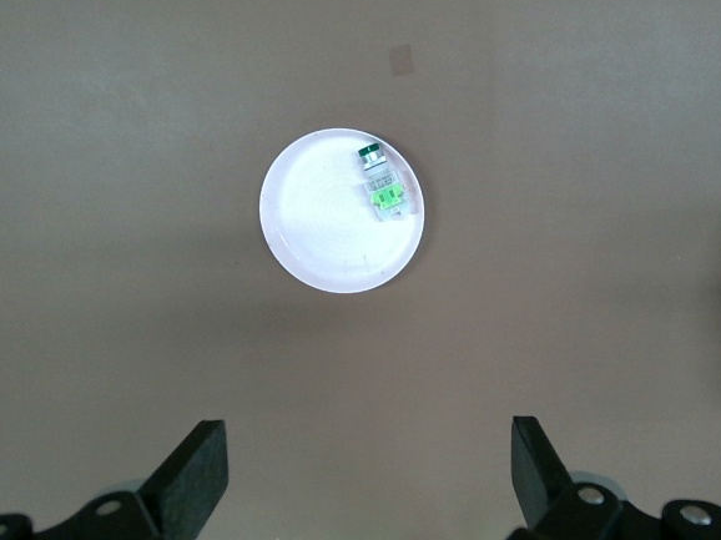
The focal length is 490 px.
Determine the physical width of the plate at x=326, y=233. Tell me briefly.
184 millimeters or so.
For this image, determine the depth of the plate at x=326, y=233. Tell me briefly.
Around 557 millimeters.
